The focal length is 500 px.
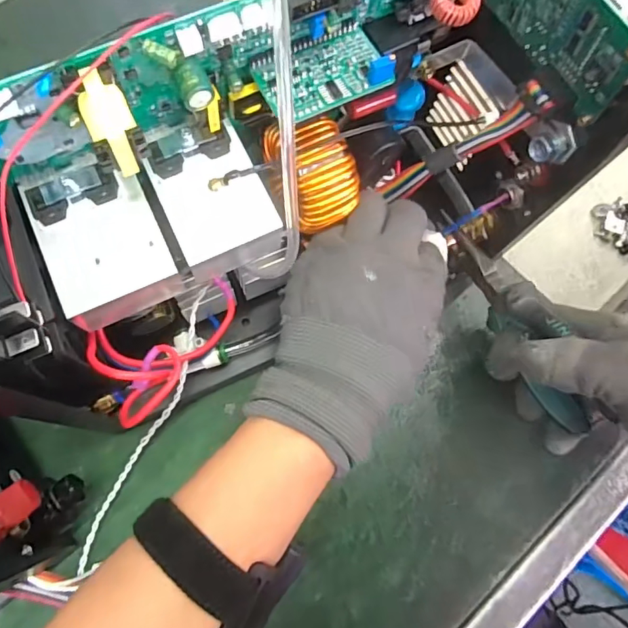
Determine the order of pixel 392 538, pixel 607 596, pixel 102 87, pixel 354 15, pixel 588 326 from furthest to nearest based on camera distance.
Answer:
1. pixel 607 596
2. pixel 392 538
3. pixel 588 326
4. pixel 354 15
5. pixel 102 87

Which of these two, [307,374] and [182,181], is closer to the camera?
[182,181]

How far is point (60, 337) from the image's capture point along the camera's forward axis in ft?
0.656

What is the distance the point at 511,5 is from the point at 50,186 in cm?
23.2

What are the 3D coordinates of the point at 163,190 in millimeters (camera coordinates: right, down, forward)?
(-70, -57, 221)

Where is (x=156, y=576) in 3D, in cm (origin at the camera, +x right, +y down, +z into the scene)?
(-6.8, 11.2, 21.1)

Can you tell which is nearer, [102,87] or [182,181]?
[102,87]

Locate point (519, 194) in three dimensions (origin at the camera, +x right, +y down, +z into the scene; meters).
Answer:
(0.123, -0.073, 0.313)

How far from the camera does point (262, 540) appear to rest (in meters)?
0.227

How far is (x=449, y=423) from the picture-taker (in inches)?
13.52

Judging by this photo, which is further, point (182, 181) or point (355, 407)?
point (355, 407)

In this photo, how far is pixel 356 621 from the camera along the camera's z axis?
304mm

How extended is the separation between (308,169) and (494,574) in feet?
0.875

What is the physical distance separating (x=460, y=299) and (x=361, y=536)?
0.575 ft

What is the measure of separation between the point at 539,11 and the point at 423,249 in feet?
0.390

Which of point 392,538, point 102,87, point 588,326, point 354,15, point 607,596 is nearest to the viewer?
point 102,87

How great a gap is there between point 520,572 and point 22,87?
368 mm

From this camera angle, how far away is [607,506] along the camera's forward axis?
0.342 meters

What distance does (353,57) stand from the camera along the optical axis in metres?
0.220

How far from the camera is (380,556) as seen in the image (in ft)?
1.042

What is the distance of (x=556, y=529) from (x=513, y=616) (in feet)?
0.195

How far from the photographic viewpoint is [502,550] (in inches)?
12.77

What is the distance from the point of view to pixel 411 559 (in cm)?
31.8
